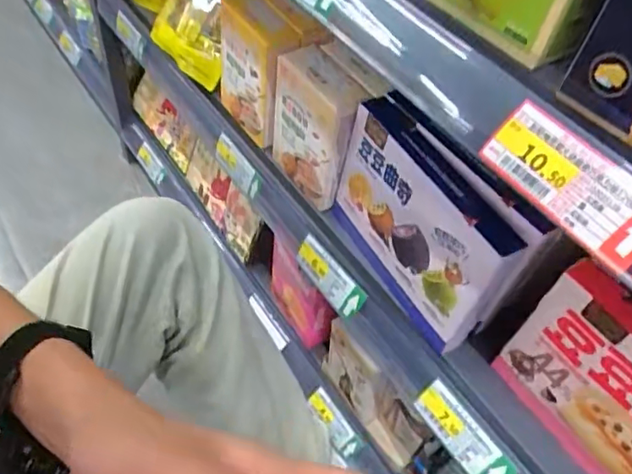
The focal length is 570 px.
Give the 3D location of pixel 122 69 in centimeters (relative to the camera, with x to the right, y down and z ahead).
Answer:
(-37.7, -32.5, 108.6)

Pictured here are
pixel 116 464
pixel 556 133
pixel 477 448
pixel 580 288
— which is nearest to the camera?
pixel 116 464

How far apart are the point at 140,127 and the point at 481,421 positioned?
0.866 metres

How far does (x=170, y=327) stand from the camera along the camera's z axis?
0.550 meters

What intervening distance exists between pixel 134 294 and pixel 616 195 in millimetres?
402

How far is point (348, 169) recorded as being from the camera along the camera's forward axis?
55.4 centimetres

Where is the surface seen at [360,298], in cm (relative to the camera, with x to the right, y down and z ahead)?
(4.4, 6.1, 56.9)

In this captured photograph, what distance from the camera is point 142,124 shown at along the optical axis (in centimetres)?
110.2

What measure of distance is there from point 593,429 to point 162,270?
1.254 feet

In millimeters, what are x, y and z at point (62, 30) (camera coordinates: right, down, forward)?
(-628, -510, 1373)

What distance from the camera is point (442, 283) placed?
0.482 m

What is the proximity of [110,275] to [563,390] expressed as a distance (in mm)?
401

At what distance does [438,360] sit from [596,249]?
25.7 cm

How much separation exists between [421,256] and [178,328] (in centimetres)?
25.2

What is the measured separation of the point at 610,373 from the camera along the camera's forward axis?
1.343 feet

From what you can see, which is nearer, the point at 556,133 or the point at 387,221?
the point at 556,133

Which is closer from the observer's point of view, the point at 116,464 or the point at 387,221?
the point at 116,464

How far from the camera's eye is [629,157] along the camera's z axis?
0.292 metres

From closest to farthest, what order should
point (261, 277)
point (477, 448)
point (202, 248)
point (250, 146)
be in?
point (477, 448) < point (202, 248) < point (250, 146) < point (261, 277)

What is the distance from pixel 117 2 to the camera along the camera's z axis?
2.963 ft

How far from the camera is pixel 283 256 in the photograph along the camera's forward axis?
2.387 feet

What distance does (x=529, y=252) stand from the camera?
16.88 inches
